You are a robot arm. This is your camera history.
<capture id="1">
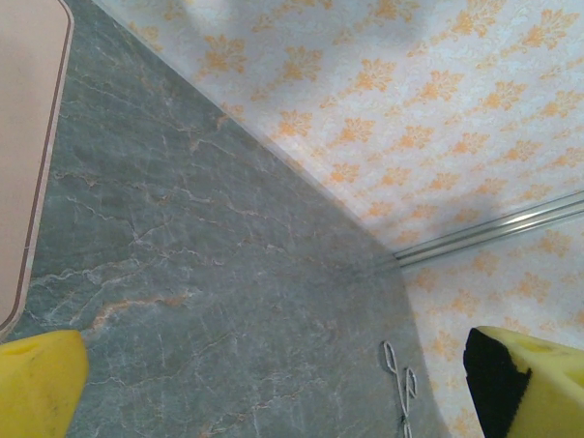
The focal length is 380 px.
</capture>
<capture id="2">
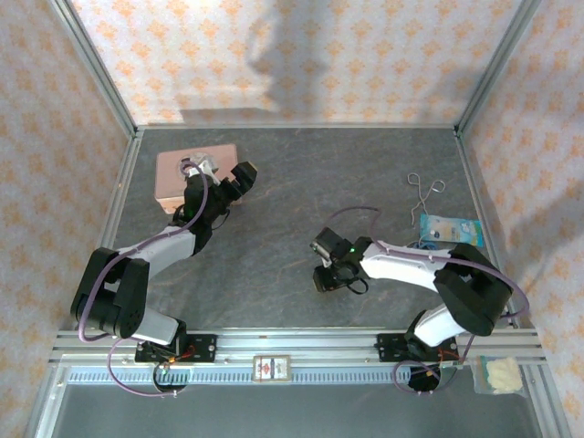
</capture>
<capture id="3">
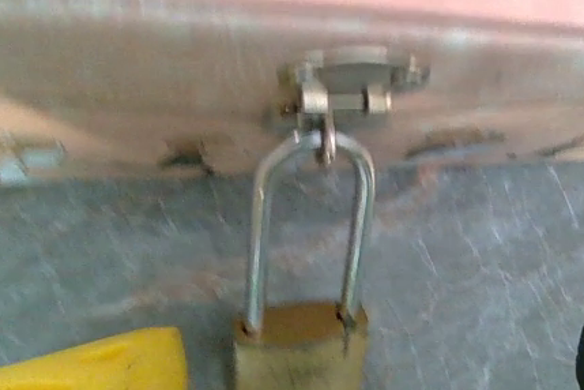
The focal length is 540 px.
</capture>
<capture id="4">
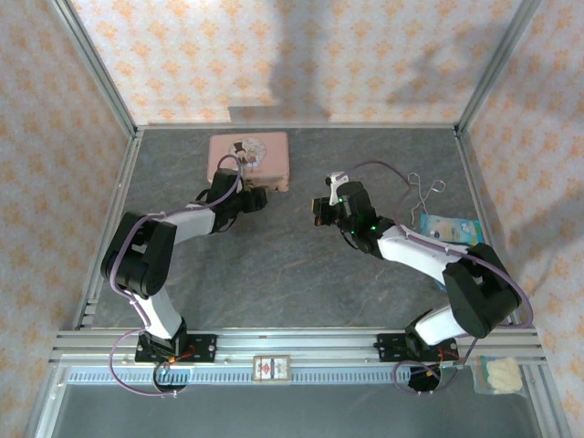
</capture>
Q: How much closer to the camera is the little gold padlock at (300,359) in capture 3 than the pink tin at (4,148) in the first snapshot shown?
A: 3.1 centimetres
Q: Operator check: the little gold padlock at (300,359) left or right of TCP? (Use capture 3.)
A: left
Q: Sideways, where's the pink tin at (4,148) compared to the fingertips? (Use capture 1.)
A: left: 10.5 centimetres
